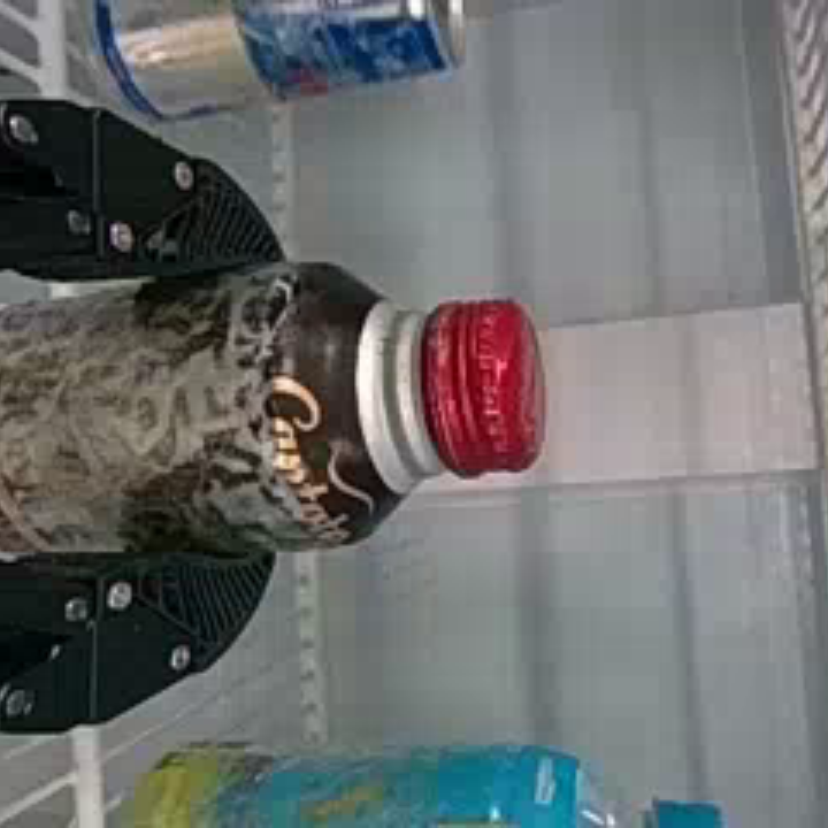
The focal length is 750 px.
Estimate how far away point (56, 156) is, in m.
0.112
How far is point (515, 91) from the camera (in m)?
0.416
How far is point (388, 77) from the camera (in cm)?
27.3
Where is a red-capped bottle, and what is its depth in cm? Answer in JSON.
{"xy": [219, 415], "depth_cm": 12.8}
